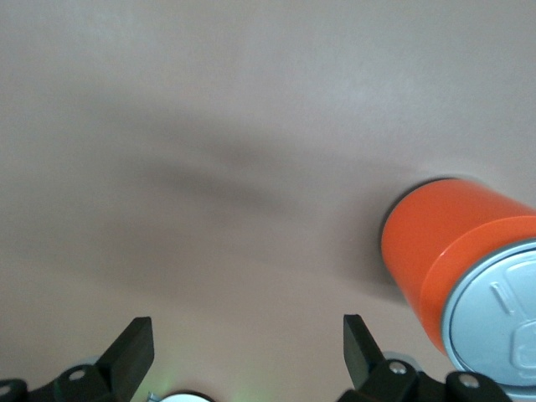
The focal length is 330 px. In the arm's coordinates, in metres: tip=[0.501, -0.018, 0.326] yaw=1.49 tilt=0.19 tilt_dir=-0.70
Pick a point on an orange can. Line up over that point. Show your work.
Orange can: at (458, 240)
Spot straight below the gripper: (284, 183)
Gap right in the picture ≈ 0.176 m
Gap up in the picture ≈ -0.019 m
Picture right, in the arm's axes = (cos(yaw), sin(yaw)) = (cos(1.49), sin(1.49)) = (0.081, 0.997)
Picture up, in the arm's axes = (-sin(yaw), cos(yaw)) = (-0.997, 0.081)
Move = gap right × picture right + gap up × picture up = 0.176 × (0.081, 0.997) + (-0.019) × (-0.997, 0.081) = (0.033, 0.174) m
New position = tip + move = (0.501, -0.018) + (0.033, 0.174) = (0.534, 0.156) m
Distance to move = √(0.033² + 0.174²) = 0.177 m
Lined up already (within 0.02 m)? 0.177 ≥ 0.02, so no
